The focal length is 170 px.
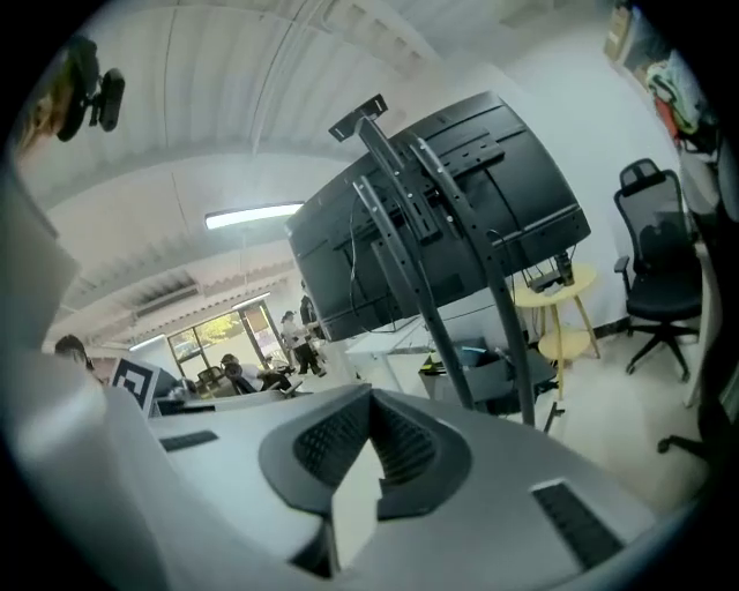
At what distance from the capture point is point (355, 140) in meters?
1.76

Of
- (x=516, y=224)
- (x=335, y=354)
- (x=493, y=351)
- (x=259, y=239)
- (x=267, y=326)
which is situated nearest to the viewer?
(x=516, y=224)

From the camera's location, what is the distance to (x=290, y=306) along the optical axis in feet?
15.60

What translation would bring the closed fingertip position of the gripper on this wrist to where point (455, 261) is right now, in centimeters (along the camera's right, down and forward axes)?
(28.4, -15.5, 41.4)

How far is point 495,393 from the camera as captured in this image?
1.642ft

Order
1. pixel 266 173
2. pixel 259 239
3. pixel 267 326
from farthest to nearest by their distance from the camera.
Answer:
1. pixel 267 326
2. pixel 259 239
3. pixel 266 173

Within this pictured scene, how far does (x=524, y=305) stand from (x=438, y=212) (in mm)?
804

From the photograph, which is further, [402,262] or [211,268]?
[211,268]

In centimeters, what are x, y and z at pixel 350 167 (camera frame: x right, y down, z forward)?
(-8.2, -54.7, 66.2)

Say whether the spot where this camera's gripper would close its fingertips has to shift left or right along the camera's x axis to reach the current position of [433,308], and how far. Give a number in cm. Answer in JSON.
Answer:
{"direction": "right", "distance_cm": 19.3}

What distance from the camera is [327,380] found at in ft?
10.43

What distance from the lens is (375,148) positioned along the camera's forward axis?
498 millimetres

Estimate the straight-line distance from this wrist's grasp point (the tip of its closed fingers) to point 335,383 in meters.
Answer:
3.25

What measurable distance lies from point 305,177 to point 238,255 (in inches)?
84.11

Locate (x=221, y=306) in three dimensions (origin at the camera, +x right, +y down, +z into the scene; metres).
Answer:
(-4.189, 0.373, 4.055)

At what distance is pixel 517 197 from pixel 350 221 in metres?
0.58

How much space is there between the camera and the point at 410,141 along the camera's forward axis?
1.651ft

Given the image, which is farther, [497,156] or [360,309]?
[360,309]

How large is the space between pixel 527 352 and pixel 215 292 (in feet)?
16.84

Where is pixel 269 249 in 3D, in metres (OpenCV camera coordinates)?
(-2.114, -0.924, 3.354)

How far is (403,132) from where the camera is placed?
511 millimetres

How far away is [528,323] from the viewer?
1157 millimetres

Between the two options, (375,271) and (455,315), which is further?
(455,315)

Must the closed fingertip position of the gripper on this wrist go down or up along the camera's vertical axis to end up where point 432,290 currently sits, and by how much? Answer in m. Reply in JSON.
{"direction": "up", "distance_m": 0.063}

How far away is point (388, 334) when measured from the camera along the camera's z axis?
1484mm

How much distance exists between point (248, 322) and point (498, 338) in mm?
5671

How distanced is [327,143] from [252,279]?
366.6cm
